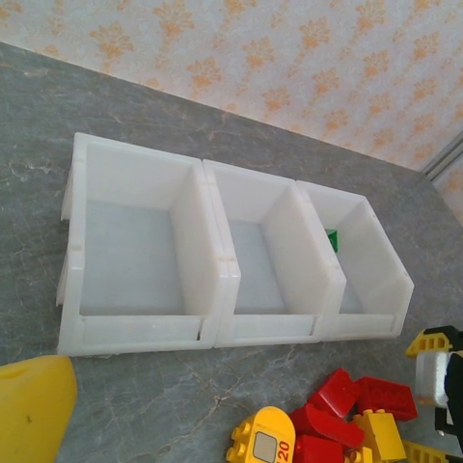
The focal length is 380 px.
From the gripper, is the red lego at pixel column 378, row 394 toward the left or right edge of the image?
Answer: Right.
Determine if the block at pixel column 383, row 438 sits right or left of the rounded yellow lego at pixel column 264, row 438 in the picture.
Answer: Right.
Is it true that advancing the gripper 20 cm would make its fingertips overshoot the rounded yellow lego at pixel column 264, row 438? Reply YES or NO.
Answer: YES.
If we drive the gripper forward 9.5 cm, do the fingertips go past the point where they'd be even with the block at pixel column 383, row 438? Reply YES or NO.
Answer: NO.
